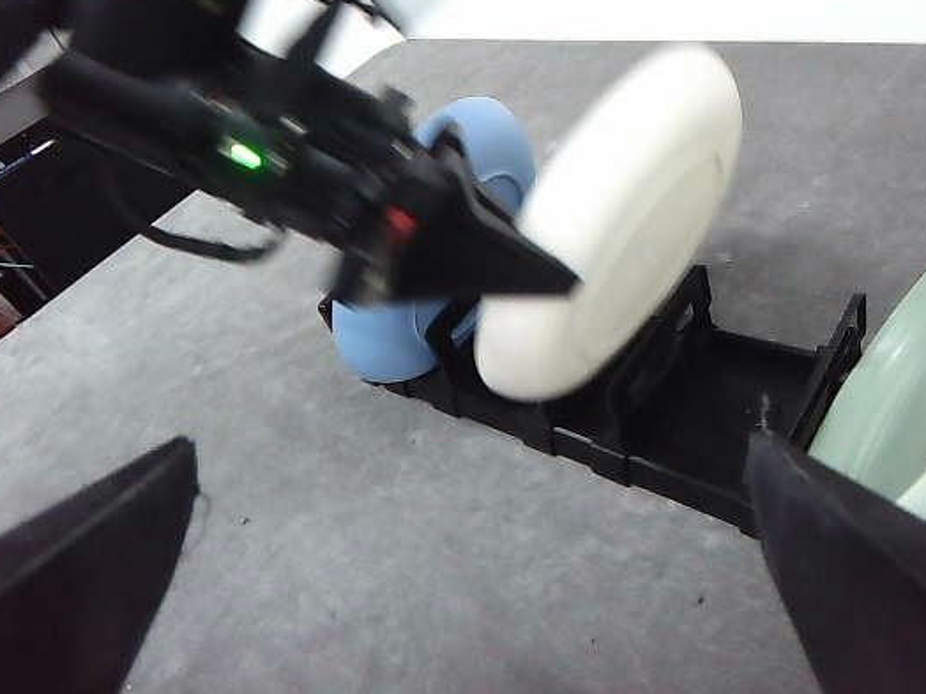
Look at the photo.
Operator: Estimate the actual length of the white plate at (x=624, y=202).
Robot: About 17.4 cm.
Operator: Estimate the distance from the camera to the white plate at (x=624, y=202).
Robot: About 31.9 cm.
